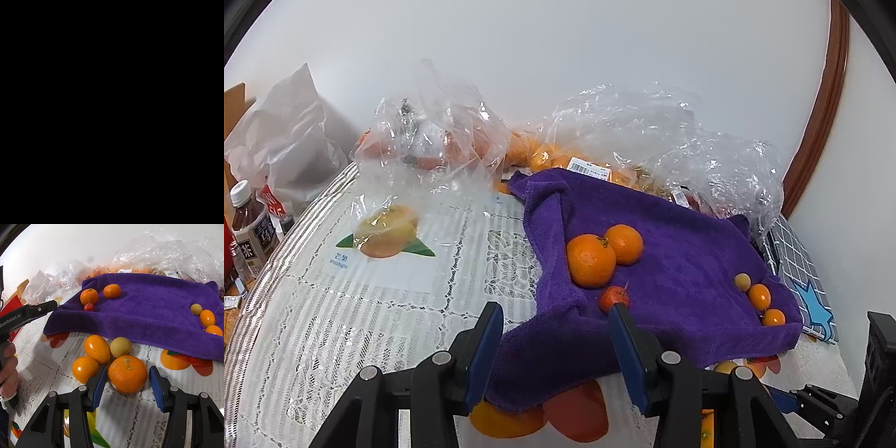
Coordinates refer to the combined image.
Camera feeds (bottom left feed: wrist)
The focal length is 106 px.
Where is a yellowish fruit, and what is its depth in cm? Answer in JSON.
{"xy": [121, 347], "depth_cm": 12.7}
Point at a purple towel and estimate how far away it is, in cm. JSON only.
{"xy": [148, 306], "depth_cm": 20.2}
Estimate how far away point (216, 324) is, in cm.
15.3
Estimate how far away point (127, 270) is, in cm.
30.5
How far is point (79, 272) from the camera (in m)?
0.300
